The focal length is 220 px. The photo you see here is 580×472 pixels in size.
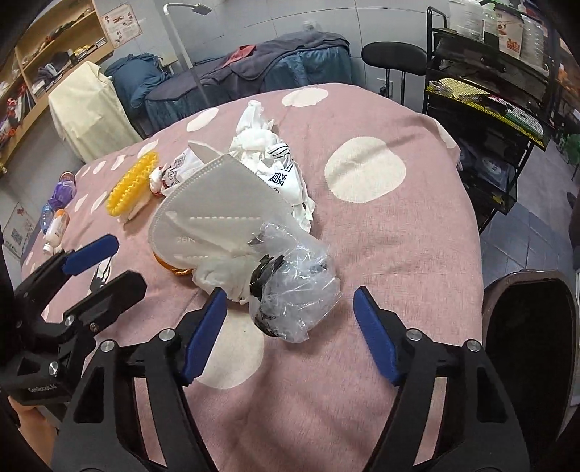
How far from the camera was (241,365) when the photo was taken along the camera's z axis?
0.140m

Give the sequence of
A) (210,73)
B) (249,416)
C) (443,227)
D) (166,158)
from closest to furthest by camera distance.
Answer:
(249,416)
(443,227)
(166,158)
(210,73)

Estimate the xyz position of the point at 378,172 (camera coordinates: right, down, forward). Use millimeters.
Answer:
(70, -50, 164)

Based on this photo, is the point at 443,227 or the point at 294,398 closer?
the point at 294,398

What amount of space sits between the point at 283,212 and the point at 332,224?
0.043 m

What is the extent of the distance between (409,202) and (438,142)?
0.119 meters

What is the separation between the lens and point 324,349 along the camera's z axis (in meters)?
0.120

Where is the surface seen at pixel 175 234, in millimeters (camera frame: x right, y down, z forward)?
(-80, 0, 140)

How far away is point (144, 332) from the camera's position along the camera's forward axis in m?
0.158

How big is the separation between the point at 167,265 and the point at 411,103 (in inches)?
42.21

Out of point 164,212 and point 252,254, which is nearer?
point 164,212

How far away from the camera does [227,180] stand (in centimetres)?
11.5

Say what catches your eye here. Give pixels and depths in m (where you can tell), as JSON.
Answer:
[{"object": "black wire shelf cart", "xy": [489, 90]}, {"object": "dark trash bin", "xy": [529, 333]}, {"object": "crumpled clear plastic bag", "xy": [293, 294]}, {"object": "white face mask", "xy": [217, 217], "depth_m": 0.137}, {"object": "printed white wrapper", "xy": [279, 174], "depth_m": 0.167}]

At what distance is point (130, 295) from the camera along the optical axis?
0.095 m

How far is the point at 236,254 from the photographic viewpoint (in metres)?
0.165

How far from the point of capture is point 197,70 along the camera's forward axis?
3.986 ft

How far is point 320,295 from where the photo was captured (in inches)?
4.47

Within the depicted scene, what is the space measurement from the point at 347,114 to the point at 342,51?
2.705ft
